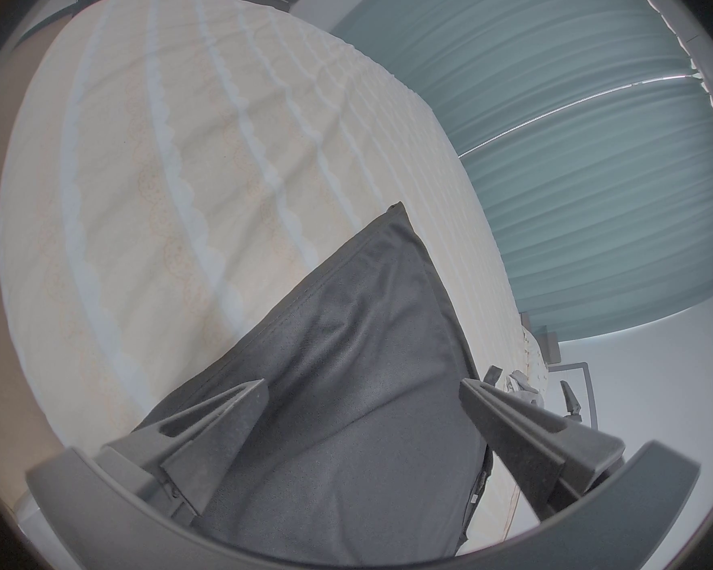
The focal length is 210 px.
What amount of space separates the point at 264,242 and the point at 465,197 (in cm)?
81.2

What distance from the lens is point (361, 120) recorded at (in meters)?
0.29

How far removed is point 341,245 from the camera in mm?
202

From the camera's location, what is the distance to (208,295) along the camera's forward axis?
114 mm

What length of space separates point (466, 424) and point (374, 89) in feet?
2.45

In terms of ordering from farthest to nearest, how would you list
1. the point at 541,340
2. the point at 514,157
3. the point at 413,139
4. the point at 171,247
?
the point at 541,340
the point at 514,157
the point at 413,139
the point at 171,247

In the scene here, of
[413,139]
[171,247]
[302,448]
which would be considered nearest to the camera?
[171,247]

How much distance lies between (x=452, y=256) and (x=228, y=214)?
0.40 meters

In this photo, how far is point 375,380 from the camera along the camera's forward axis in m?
0.18

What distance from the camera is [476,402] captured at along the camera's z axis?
0.237 ft

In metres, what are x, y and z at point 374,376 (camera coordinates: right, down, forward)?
(0.017, 0.086, 0.186)

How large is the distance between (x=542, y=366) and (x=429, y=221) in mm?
1470

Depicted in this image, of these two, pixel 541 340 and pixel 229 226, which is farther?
pixel 541 340

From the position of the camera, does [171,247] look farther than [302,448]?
No

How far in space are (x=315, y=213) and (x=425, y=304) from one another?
0.18m

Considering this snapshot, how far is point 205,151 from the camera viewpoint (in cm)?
12.2

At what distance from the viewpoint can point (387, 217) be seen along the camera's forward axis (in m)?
0.26

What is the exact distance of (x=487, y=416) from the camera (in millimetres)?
63

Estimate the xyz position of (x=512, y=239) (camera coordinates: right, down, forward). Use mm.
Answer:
(1121, -326, 1265)

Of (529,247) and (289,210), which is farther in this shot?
(529,247)

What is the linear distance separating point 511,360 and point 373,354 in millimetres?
808

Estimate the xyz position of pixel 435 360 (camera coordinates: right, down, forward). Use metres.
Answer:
(0.107, 0.102, 0.262)

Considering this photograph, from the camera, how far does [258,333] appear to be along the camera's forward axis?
0.13m
